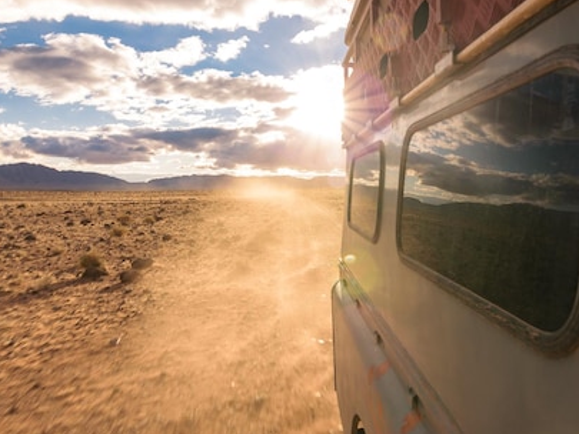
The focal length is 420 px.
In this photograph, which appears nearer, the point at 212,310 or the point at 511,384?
the point at 511,384

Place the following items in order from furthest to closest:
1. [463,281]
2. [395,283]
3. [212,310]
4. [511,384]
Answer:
[212,310]
[395,283]
[463,281]
[511,384]

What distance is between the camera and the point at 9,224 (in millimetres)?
19430

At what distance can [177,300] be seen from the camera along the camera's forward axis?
876cm

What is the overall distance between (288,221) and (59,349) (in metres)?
16.6

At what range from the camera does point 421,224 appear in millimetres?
2055

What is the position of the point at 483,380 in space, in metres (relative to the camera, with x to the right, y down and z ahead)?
(0.61, 0.51, 1.30)

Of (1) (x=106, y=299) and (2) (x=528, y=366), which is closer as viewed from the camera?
(2) (x=528, y=366)

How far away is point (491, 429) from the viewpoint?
1.25 meters

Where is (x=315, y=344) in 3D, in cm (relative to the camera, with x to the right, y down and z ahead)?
(41, 193, 650)

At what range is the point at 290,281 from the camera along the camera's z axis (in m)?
10.1

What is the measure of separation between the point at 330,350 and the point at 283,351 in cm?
69

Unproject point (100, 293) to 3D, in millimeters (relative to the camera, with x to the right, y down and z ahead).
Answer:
(-3989, 1604, 9350)

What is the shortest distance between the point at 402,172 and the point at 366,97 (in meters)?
1.30

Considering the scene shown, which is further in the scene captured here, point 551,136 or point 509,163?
point 509,163

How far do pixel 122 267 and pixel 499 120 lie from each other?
38.6ft

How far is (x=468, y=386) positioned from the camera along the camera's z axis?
1.40m

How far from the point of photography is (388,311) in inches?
97.2

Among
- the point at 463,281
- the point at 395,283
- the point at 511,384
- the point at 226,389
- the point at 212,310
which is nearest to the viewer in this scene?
the point at 511,384

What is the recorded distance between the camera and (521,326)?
113 centimetres

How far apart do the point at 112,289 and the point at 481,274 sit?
9.50 meters

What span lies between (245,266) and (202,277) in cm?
150

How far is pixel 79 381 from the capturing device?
5.50m
